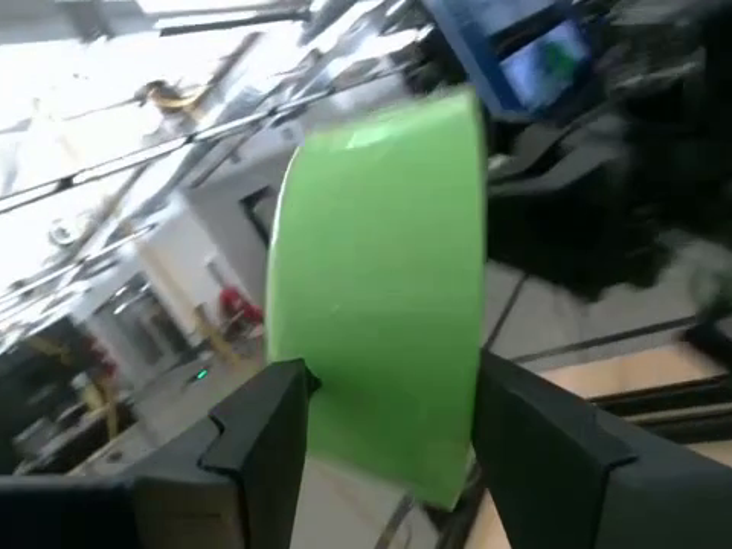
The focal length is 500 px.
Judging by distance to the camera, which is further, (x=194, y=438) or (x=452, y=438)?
(x=452, y=438)

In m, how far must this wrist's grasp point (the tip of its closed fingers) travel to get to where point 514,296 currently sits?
3.385

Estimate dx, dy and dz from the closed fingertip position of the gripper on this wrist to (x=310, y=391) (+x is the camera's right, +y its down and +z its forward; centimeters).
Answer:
(-1.5, 0.5, -0.3)

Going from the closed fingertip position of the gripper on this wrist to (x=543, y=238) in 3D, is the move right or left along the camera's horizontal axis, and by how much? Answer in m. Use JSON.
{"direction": "right", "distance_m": 0.066}

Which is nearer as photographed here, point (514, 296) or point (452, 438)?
point (452, 438)

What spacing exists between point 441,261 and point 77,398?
3118 mm

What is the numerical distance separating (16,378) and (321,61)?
3.851 meters

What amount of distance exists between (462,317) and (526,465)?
0.094 feet

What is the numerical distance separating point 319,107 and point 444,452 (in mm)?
5462

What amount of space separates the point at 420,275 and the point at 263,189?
5600mm

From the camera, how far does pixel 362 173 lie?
0.107 metres

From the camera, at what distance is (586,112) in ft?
3.477

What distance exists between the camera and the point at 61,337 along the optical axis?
2683 mm

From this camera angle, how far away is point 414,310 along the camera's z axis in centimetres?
9.8

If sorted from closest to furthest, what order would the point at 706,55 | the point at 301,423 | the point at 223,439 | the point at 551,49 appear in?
the point at 223,439 → the point at 301,423 → the point at 706,55 → the point at 551,49

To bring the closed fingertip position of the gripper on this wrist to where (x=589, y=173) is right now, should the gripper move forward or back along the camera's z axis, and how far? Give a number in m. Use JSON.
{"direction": "forward", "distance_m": 0.076}

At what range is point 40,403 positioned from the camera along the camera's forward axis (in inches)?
100.78

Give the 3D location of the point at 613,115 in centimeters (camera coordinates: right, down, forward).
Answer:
(10.4, -6.7, 21.5)

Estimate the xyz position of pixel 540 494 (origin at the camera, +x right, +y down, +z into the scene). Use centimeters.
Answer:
(2.6, 3.3, 7.4)

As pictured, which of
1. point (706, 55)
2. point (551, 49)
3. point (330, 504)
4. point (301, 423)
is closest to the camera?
point (301, 423)

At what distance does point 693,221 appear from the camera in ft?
0.581

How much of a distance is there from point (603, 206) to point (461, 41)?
727 mm

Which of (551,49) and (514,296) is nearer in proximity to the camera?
(551,49)

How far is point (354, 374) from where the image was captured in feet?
0.339

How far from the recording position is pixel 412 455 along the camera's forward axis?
0.348 feet

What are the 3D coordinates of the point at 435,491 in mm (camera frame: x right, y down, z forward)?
(15, 47, 108)

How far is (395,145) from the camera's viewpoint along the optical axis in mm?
107
